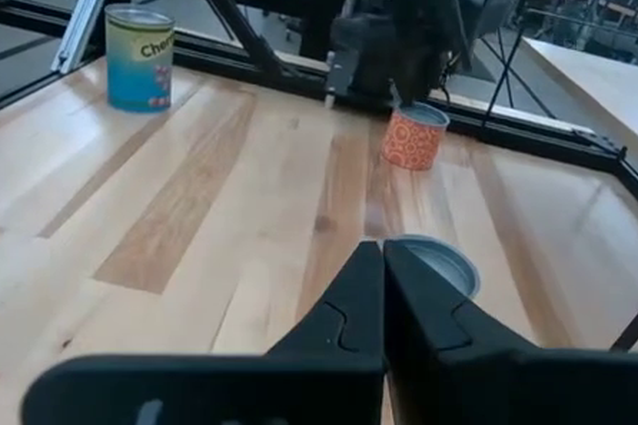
(1) to get to the small can at (139, 26), which way does the gripper go and how far on each axis
Options: 0.201 m right, 0.041 m down, 0.382 m forward | 0.201 m left, 0.041 m down, 0.382 m forward | 0.201 m left, 0.041 m up, 0.382 m forward | 0.201 m right, 0.041 m up, 0.382 m forward
Solution: 0.201 m left, 0.041 m up, 0.382 m forward
